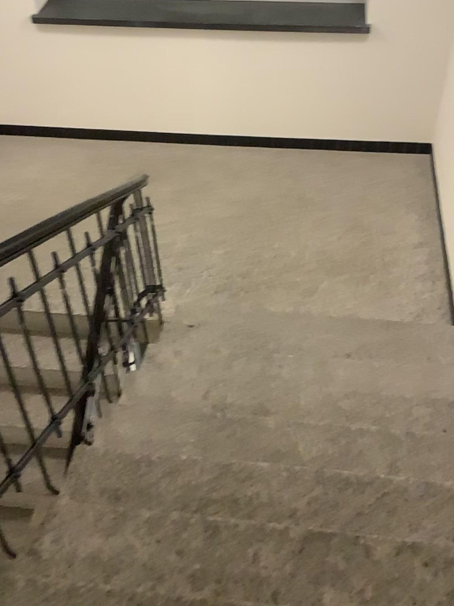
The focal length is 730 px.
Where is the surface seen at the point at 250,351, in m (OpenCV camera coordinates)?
(0.12, 0.24, 3.60)

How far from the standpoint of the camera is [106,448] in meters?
2.62

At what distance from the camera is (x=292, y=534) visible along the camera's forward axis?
2.19 metres

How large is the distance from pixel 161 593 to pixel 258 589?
252mm

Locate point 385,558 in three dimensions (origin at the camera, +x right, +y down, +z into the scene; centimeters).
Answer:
(44, 71, 209)

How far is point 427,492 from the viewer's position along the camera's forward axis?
94.4 inches

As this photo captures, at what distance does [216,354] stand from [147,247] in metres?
0.63

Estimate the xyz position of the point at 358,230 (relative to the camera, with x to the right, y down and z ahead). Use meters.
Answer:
(0.87, -0.48, 4.85)

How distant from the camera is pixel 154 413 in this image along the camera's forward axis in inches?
115

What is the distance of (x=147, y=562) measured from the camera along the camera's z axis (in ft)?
6.74

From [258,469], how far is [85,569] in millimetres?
737

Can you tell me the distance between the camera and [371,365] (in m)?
3.46

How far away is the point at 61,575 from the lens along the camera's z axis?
196 cm

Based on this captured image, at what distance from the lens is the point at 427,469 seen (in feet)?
8.30

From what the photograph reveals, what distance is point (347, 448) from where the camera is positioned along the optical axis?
8.77 ft
